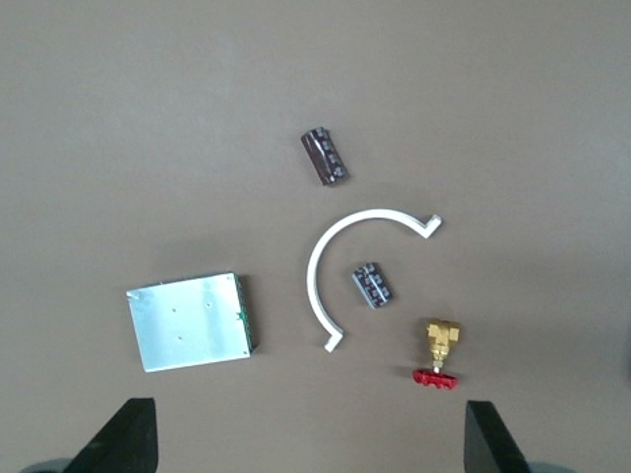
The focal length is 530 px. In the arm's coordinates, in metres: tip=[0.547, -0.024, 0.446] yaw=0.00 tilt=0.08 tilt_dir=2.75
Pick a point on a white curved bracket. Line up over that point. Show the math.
White curved bracket: pixel (424, 229)
Where the gripper would land: (363, 263)
Offset right in the picture ≈ 0.070 m
Offset up in the picture ≈ 0.039 m
Picture right, in the arm's axes = (cos(yaw), sin(yaw)) = (cos(0.00), sin(0.00)) = (1.000, 0.000)
Picture up, in the arm's axes = (-sin(yaw), cos(yaw)) = (0.000, 1.000)
Move = offset right × picture right + offset up × picture up = 0.070 × (1.000, 0.000) + 0.039 × (0.000, 1.000) = (0.070, 0.039) m
Goal = tip + move = (0.547, -0.024) + (0.070, 0.039) = (0.617, 0.015) m
Distance to move = √(0.070² + 0.039²) = 0.080 m
Lined up already (within 0.02 m)? 0.080 ≥ 0.02, so no
